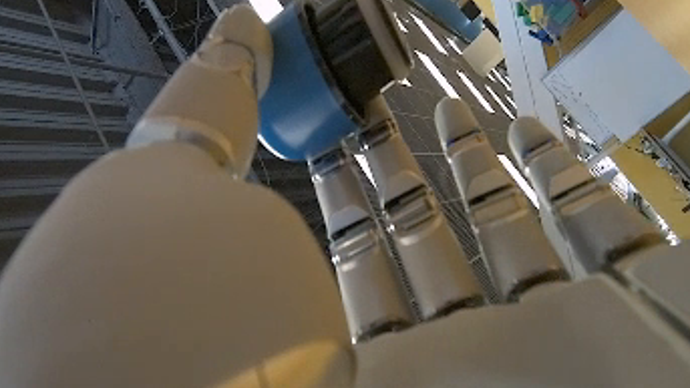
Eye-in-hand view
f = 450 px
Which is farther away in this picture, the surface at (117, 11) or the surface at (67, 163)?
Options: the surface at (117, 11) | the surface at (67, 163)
the surface at (117, 11)
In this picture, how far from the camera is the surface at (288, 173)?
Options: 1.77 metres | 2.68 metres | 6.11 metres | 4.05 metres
4.05 metres
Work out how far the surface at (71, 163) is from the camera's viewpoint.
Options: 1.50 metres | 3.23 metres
3.23 metres
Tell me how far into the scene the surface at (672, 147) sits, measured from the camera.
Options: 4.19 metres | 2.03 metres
4.19 metres
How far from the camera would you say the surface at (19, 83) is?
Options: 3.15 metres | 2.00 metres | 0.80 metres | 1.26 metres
3.15 metres
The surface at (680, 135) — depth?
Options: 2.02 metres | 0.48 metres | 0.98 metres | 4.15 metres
4.15 metres
